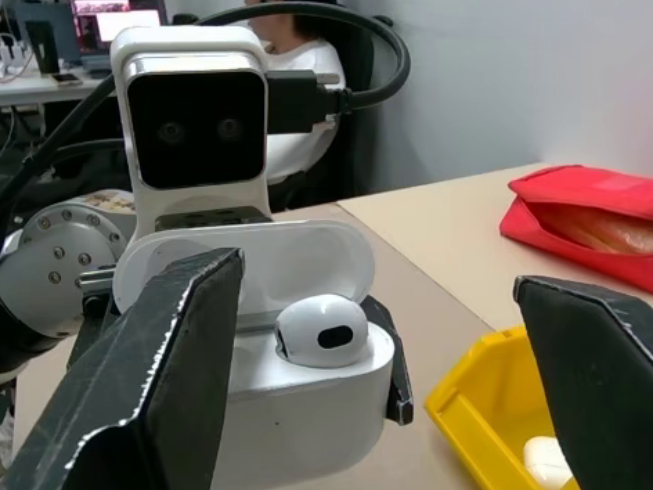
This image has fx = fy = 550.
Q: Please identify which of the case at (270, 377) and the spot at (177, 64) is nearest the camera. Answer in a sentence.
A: Of the spot at (177, 64) and the case at (270, 377), the one nearer the lens is the case at (270, 377).
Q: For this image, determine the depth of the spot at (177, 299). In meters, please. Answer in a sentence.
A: In this image, the depth of the spot at (177, 299) is roughly 0.072 m.
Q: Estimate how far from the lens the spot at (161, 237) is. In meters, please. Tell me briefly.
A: The spot at (161, 237) is at a depth of 0.139 m.
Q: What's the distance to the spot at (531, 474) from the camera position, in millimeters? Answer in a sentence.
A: The estimated depth of the spot at (531, 474) from the camera is 327 mm.
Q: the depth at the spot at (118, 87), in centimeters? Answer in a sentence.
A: Along the camera's viewing axis, the spot at (118, 87) is 15.6 cm out.
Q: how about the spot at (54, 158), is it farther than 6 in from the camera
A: Yes
